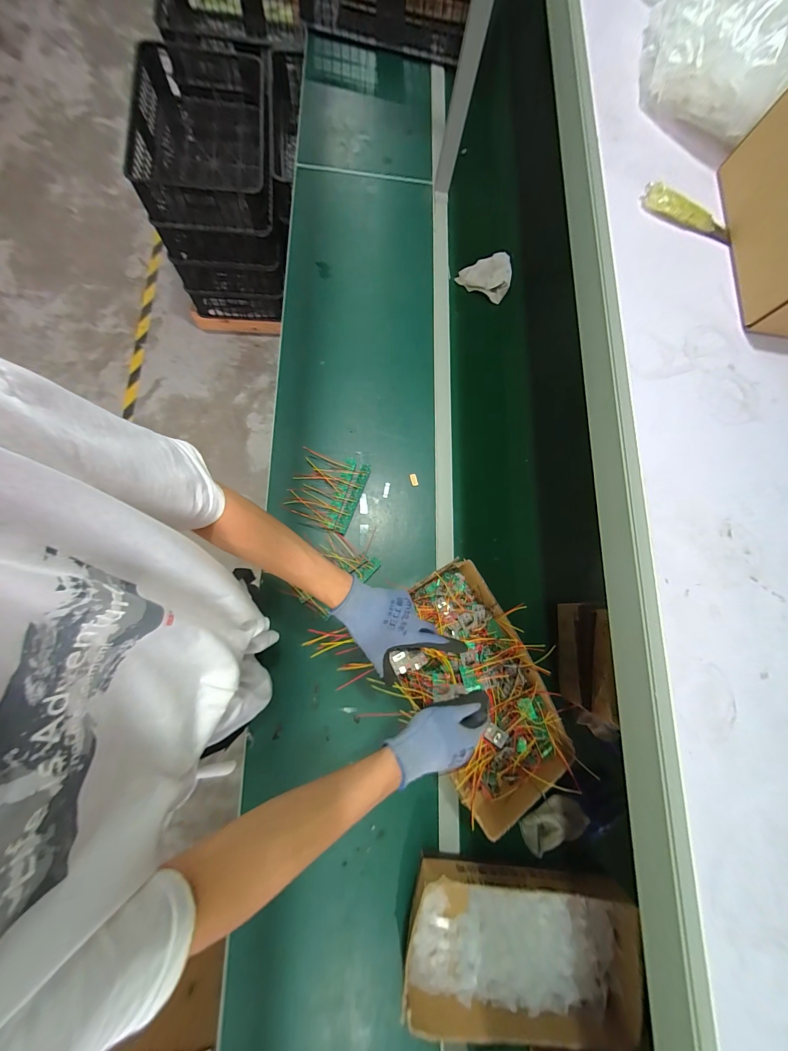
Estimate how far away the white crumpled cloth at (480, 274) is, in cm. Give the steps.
Edges: (454, 278), (511, 278)
Physical span ≈ 16.3 cm
Span in the image = 511 - 454 = 57 px
Focal length ≈ 340 px
Depth = focal length * physical span / span in the image = 340 * 16.3 / 57 = 97.2 cm
